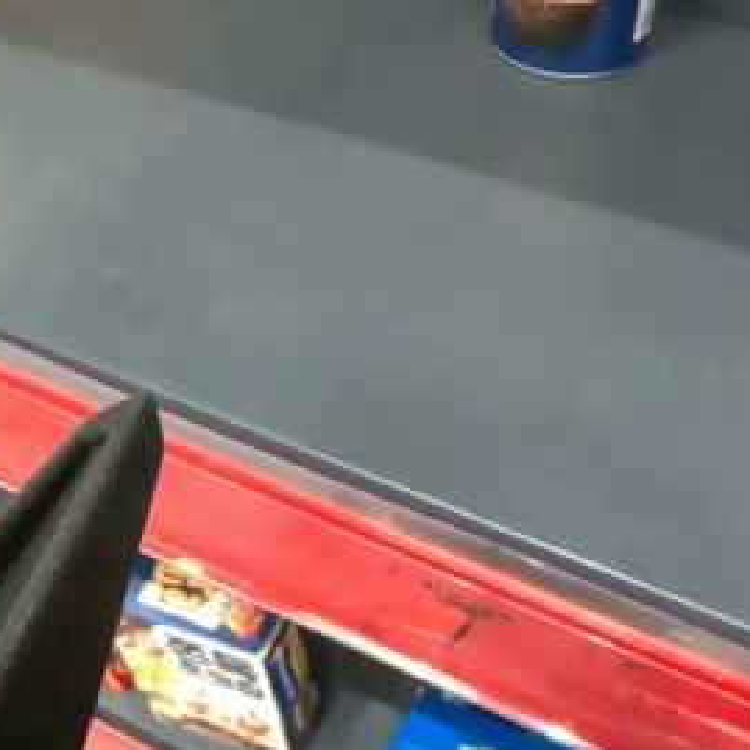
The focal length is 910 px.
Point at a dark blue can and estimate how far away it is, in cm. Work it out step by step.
Location: (575, 1)
Opposite edges: (492, 16), (653, 16)
Size in the image = 653 - 492 = 161 px
True size ~ 6.4 cm
Distance from the camera = focal length * true size / size in the image = 910 * 6.4 / 161 = 36.2 cm
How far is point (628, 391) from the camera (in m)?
0.28
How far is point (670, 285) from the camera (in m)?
0.30
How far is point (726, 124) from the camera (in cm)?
35.5
